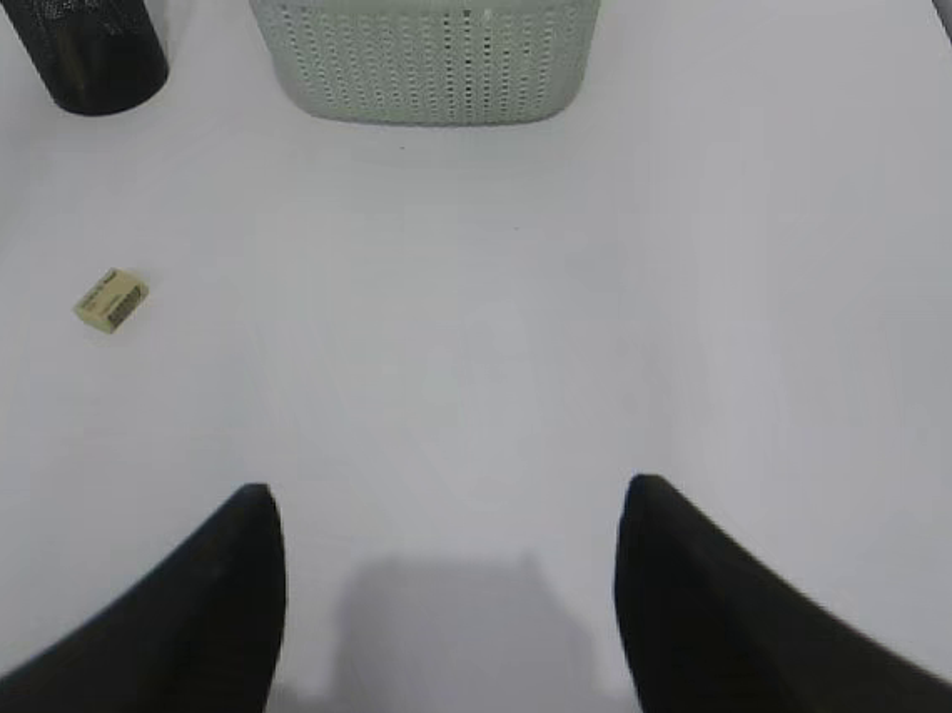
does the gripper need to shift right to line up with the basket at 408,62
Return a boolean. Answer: false
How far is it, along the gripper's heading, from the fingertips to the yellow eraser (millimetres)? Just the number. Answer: 315
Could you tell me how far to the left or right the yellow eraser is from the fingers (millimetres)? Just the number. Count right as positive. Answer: -168
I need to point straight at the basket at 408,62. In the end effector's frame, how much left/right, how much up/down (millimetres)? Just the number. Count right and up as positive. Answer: [-18, 38]
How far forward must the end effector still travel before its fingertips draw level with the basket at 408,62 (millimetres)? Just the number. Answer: 410
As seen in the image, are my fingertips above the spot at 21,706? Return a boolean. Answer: true
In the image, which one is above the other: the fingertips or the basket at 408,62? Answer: the basket at 408,62
